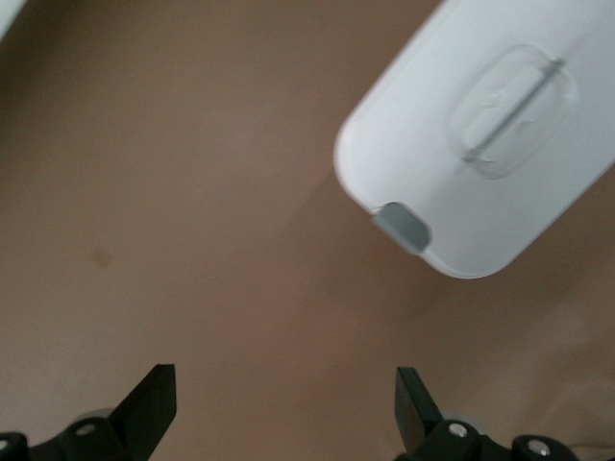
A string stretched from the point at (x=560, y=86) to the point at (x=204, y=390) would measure 64.4 cm.
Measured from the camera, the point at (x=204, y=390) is 62.2 cm away.
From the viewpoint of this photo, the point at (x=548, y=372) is 59.7 cm away.
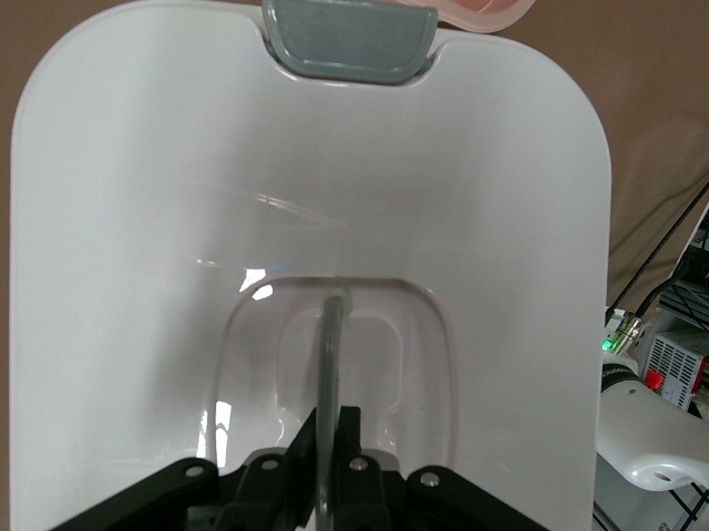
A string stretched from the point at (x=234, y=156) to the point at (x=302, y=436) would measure 10.6 cm.
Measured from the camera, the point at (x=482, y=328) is 18.7 cm away.
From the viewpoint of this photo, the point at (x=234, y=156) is 16.6 cm away.
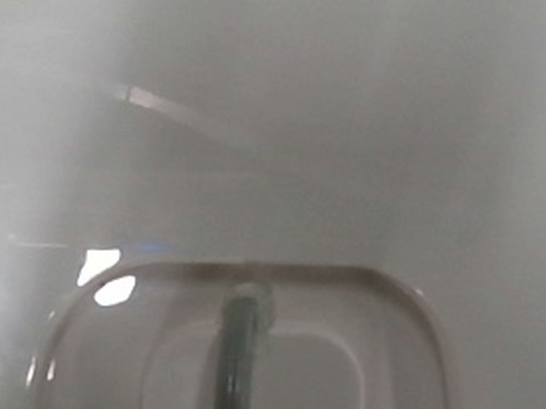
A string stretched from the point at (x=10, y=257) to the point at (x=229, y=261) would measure 4.9 cm.
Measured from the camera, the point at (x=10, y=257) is 17.4 cm away.
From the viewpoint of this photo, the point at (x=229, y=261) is 18.0 cm away.
